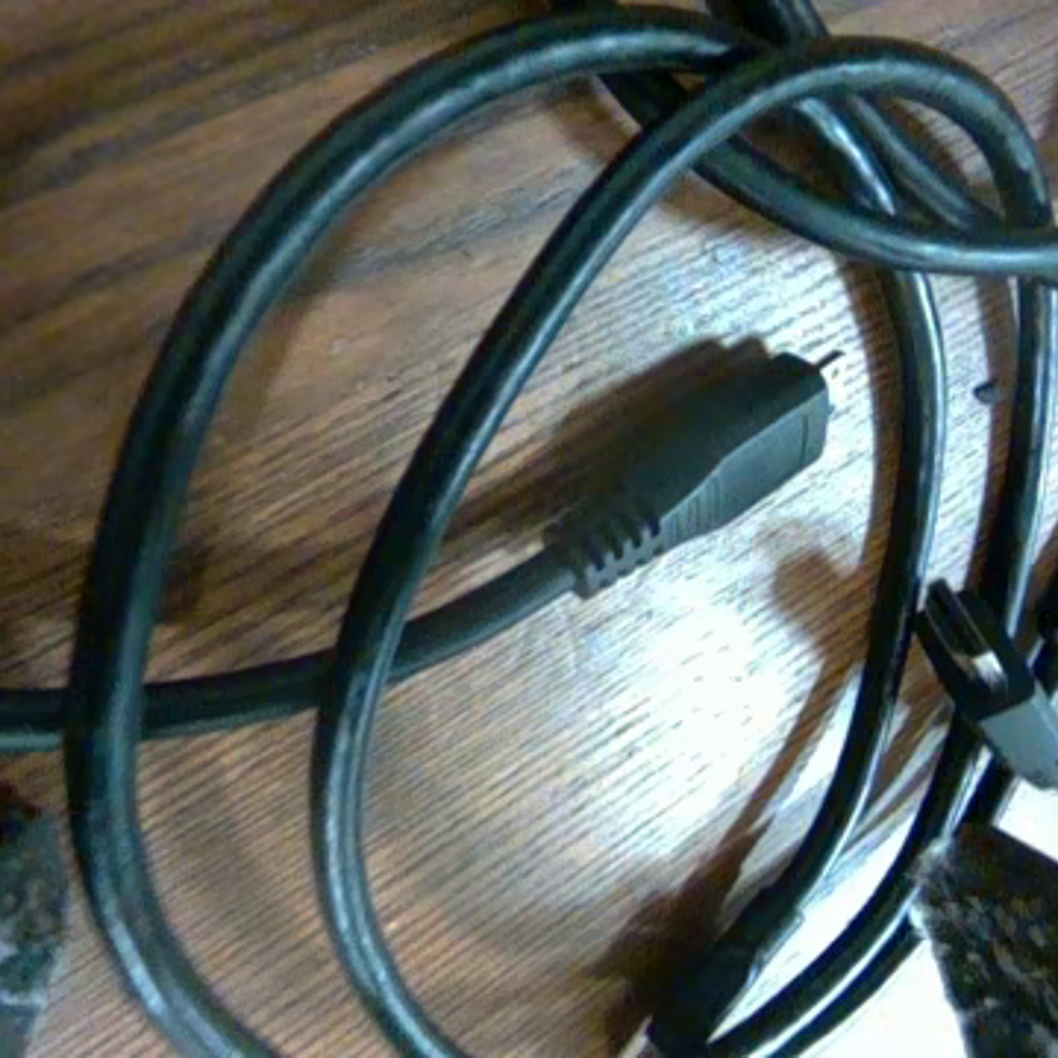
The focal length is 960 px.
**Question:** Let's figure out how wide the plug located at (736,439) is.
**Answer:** 15mm

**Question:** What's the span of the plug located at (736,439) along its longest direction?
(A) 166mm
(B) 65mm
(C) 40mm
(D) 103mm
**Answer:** C

